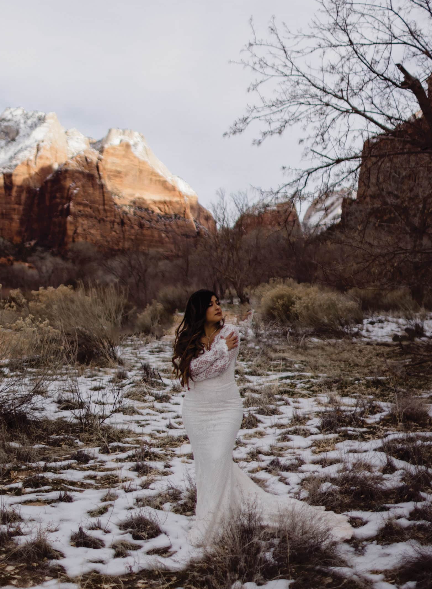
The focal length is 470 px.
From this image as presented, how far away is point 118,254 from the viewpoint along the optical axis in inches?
1416

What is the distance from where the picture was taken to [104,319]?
919 centimetres

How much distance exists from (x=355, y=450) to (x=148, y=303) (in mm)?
15631

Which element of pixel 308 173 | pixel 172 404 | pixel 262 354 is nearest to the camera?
pixel 308 173

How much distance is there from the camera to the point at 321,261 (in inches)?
604

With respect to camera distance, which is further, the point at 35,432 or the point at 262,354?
the point at 262,354

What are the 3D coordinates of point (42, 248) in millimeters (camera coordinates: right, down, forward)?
(-20631, -5476, 55344)

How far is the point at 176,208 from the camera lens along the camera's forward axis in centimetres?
7741

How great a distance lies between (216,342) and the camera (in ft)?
9.87

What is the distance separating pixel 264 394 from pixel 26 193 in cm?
6986

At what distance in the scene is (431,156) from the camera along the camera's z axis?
4.64 metres

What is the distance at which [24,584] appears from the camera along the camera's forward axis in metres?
2.41

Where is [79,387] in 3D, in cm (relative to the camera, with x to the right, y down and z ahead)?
(-198, 134, 685)

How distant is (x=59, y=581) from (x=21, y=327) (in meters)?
4.43

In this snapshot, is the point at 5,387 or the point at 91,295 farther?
the point at 91,295

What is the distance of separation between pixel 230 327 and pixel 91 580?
1.59 m

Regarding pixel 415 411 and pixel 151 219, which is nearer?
pixel 415 411

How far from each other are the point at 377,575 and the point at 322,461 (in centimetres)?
165

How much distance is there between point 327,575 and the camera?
8.14 feet

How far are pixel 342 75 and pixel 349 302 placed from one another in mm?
7827

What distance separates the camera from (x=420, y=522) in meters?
2.94

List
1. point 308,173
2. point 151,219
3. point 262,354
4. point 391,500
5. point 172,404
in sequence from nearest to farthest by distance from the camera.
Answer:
point 391,500 < point 308,173 < point 172,404 < point 262,354 < point 151,219

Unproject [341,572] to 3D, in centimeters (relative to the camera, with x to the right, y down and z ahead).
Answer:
(63, 141, 247)
